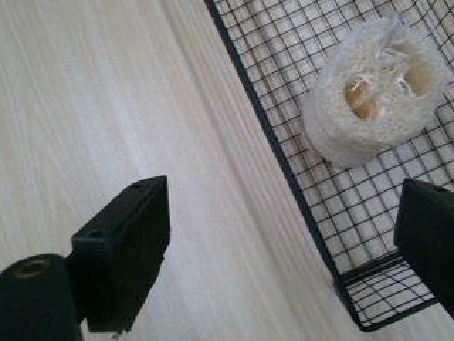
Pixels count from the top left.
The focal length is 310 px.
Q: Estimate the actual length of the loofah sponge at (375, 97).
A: 89 mm
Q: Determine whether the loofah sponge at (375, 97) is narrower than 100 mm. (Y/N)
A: Y
